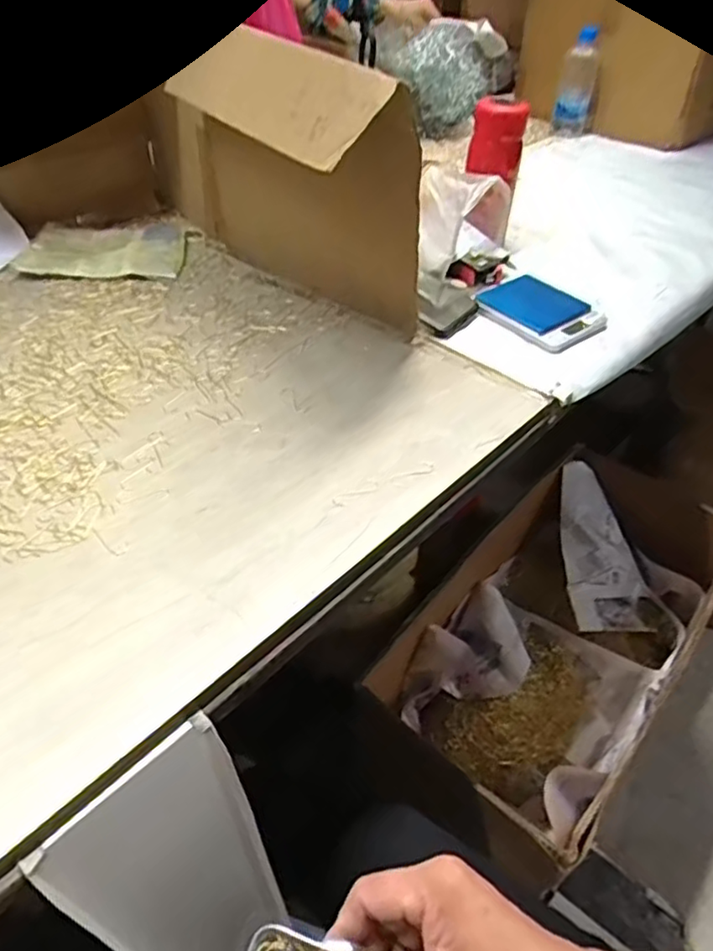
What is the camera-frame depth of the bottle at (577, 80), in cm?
138.2
